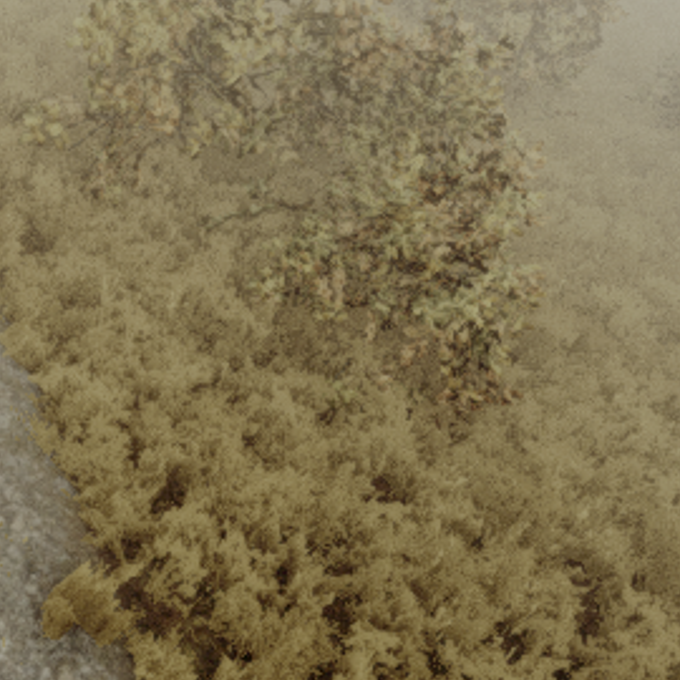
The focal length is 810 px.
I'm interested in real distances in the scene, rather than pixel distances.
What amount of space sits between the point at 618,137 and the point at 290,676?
11626 mm

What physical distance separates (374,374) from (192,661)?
3.31 meters

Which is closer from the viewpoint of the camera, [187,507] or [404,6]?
[187,507]

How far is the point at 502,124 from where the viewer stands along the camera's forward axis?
8.13m

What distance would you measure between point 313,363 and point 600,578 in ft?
10.0

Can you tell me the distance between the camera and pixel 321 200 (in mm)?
9212

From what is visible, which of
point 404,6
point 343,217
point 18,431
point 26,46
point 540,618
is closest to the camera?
point 18,431

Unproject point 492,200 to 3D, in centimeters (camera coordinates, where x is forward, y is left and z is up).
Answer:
(734, -129, 127)

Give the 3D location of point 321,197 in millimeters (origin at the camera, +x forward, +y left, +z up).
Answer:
(9256, 262, 1675)

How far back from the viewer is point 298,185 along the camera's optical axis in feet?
30.1

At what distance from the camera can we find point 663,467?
28.3 ft

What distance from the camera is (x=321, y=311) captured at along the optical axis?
8.33 metres

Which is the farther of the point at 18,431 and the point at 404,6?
the point at 404,6

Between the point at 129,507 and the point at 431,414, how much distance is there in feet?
9.78

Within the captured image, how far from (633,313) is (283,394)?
4.97 meters

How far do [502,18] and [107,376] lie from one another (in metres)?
8.58

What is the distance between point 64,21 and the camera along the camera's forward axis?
9.62 meters

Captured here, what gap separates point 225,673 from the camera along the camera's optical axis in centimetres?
543

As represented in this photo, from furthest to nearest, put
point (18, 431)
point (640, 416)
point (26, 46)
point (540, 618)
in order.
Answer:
point (26, 46)
point (640, 416)
point (540, 618)
point (18, 431)

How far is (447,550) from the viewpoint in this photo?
6.54m

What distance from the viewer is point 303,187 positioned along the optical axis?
9.24 metres

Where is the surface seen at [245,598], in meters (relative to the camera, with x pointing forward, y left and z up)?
(5.82, 0.70, -1.78)

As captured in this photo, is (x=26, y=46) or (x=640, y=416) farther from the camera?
(x=26, y=46)
